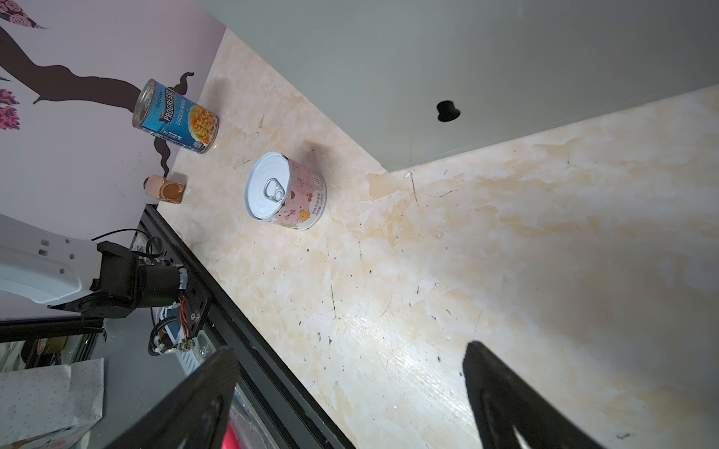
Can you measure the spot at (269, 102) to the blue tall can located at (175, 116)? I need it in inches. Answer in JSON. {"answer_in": 6.8}
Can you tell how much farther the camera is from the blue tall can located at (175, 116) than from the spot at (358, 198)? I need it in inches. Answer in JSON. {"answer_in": 6.4}
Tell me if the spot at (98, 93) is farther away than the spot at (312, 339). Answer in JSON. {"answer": true}
